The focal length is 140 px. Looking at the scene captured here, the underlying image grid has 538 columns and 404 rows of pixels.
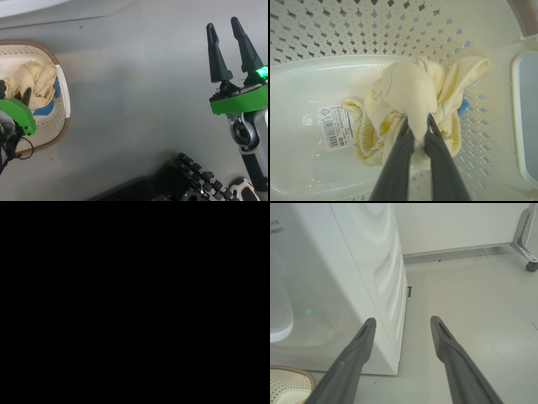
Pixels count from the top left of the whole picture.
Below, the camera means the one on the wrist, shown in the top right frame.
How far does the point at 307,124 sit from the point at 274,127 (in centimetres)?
3.1

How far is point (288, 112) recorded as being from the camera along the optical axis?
161mm

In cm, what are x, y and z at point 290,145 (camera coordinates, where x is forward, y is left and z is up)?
(16.3, 12.5, -5.0)

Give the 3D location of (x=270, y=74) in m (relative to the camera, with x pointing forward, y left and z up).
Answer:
(0.143, 0.131, 0.026)

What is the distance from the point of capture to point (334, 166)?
17.7cm

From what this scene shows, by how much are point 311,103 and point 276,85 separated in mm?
37

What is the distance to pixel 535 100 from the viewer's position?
0.882 ft

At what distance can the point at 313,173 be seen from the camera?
16.8 centimetres

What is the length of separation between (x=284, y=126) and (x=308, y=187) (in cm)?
7.5

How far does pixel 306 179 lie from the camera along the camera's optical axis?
0.167 metres

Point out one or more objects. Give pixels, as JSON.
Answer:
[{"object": "paper label", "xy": [335, 127]}, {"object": "clothes", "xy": [409, 92]}]

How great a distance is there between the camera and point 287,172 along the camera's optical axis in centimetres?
16.3

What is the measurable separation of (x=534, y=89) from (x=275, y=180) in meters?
0.457

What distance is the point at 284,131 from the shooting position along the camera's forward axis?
0.530 feet

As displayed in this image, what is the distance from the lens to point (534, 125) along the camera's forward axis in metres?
0.271
